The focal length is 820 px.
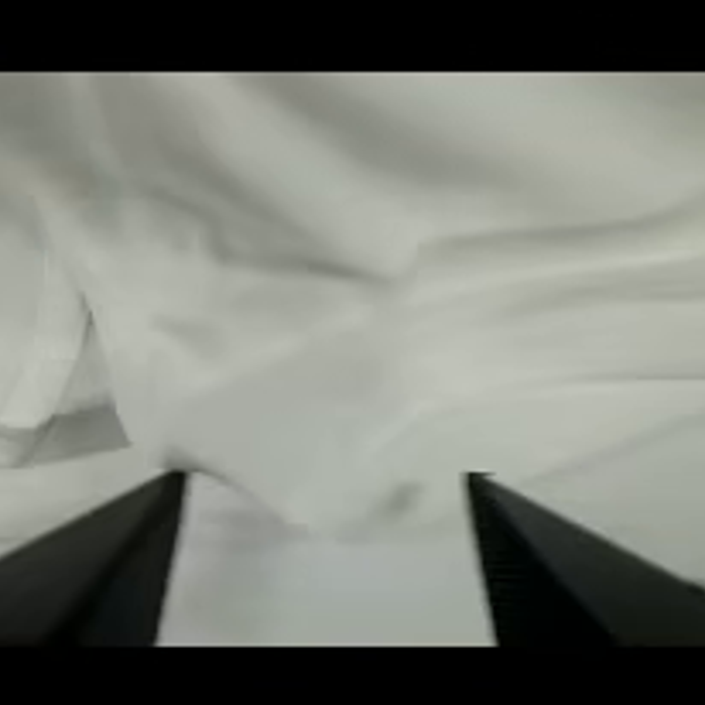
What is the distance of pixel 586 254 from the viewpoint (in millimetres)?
220

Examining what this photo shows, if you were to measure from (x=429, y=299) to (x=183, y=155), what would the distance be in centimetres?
7.3

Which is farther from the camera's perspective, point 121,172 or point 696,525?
point 696,525

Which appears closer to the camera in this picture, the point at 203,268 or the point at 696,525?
the point at 203,268

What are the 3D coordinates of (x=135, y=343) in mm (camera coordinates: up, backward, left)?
(2, -205, 54)

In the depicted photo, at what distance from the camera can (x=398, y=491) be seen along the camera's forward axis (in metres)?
0.243

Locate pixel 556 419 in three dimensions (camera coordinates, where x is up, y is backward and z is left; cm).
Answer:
(-2.0, -24.4, -6.0)

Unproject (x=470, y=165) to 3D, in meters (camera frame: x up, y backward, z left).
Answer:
(0.046, -0.202, -0.029)

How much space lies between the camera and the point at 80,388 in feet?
0.678

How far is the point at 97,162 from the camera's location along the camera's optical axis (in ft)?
0.601

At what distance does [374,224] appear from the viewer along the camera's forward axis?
0.204 m

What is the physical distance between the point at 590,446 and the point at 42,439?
0.518 feet

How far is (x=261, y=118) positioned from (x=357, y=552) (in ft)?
0.437

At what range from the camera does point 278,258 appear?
0.203m

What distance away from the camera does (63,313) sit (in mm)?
197

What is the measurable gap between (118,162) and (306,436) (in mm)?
88

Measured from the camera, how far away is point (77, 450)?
214mm

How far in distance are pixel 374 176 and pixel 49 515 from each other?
4.94 inches

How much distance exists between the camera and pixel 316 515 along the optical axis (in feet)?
0.789

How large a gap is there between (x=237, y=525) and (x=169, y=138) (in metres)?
0.112
